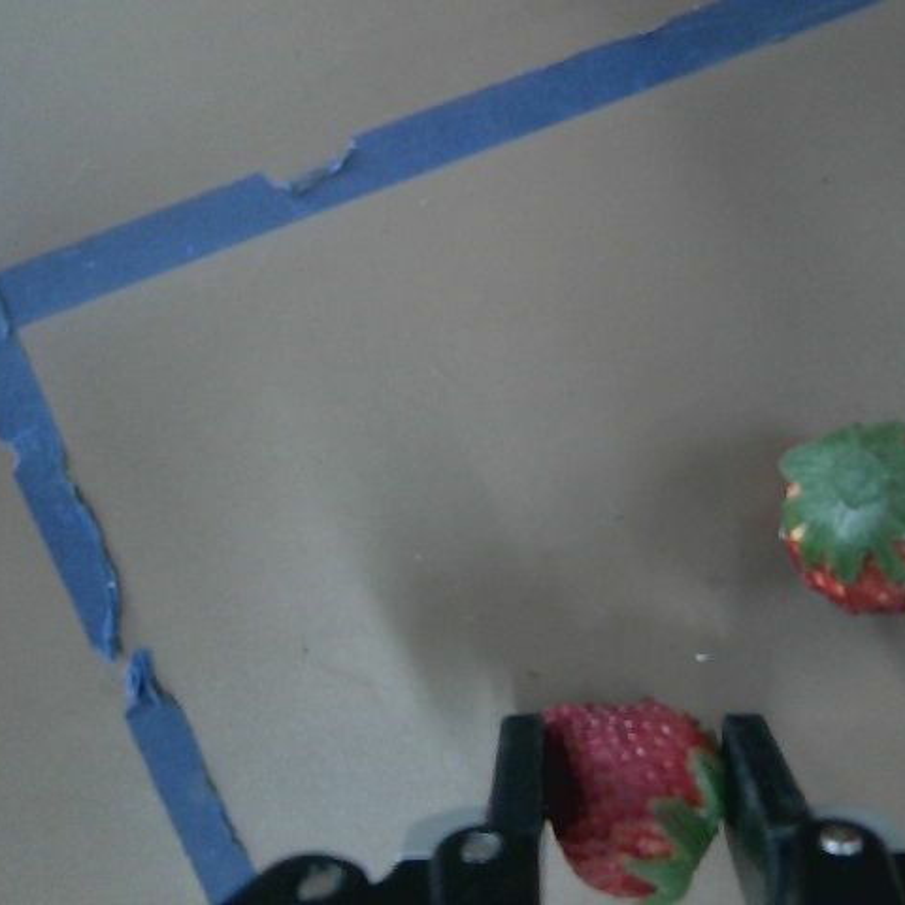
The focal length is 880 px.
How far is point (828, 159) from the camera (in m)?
0.158
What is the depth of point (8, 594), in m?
0.152
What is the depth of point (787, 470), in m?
0.150
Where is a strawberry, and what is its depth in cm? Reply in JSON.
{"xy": [879, 500], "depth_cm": 13.7}
